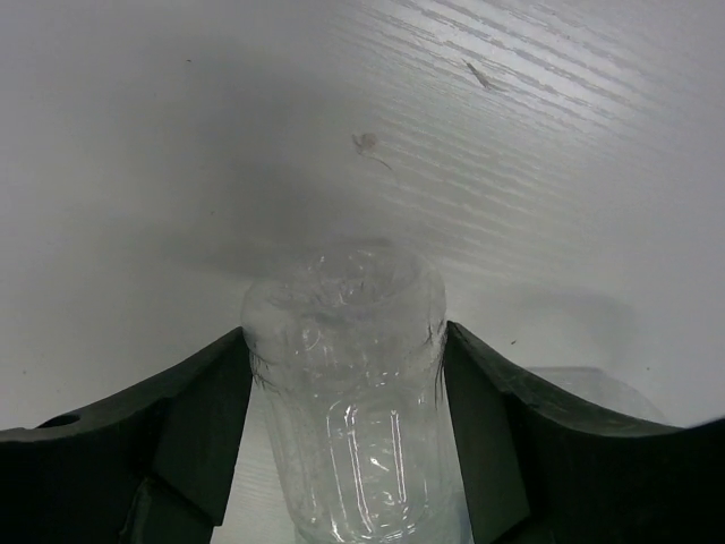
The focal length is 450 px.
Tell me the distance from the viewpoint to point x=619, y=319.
approximately 180 mm
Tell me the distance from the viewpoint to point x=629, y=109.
approximately 148 mm
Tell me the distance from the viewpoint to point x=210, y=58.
approximately 138 mm
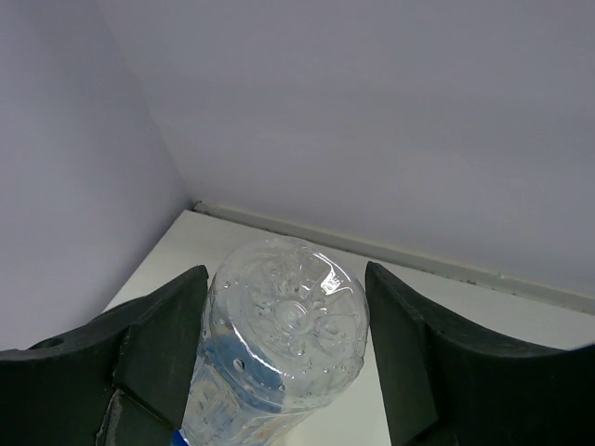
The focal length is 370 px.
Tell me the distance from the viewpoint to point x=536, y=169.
approximately 434 mm
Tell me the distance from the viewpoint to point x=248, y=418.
approximately 144 mm
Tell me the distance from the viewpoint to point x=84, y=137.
approximately 548 mm
